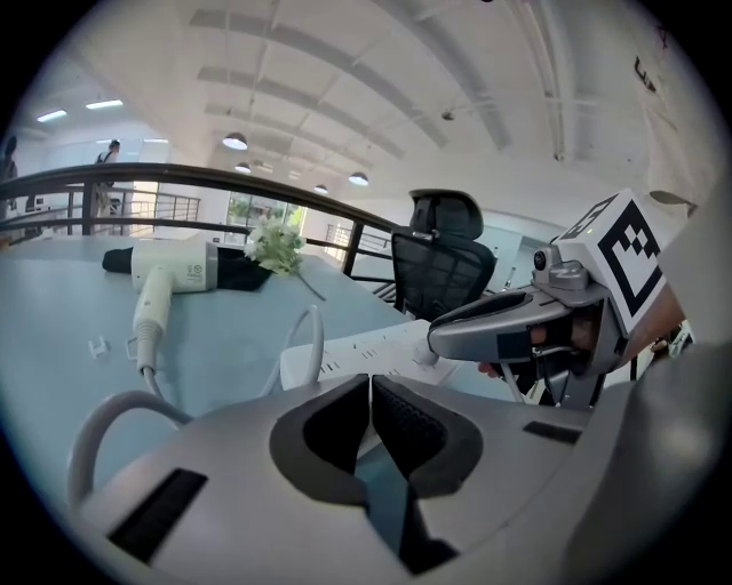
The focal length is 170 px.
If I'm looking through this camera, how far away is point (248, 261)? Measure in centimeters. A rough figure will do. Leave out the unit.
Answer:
32
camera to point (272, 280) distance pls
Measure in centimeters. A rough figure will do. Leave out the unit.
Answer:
32
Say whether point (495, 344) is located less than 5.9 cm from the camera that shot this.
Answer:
No
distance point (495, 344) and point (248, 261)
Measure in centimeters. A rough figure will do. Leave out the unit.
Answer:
41
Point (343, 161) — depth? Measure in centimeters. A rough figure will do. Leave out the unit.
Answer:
495
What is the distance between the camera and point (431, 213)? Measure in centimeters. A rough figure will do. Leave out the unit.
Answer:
59
